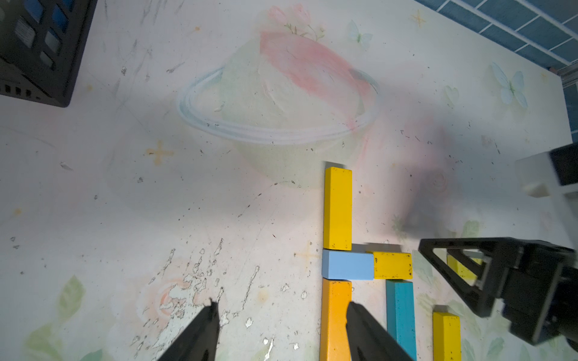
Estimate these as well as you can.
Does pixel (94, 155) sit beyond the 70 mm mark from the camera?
Yes.

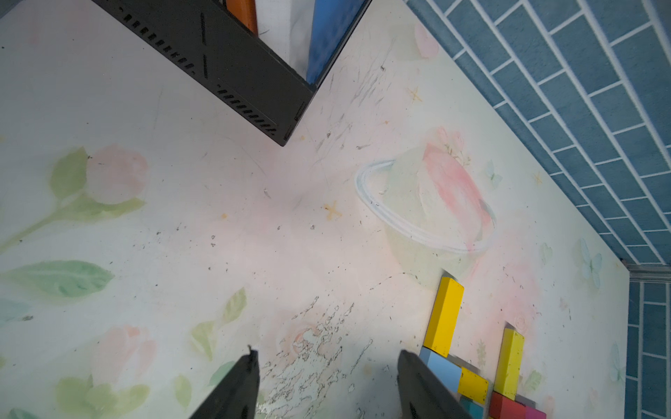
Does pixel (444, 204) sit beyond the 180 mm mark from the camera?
Yes.

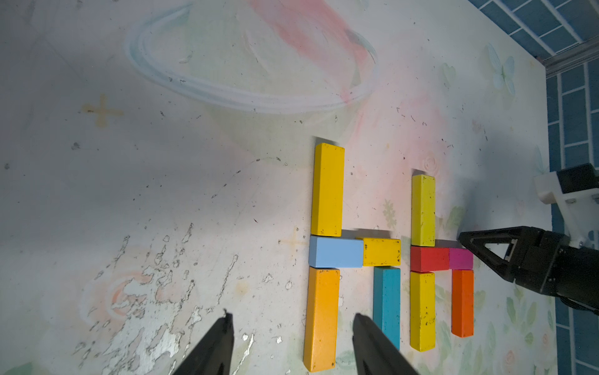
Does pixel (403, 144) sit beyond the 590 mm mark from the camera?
No.

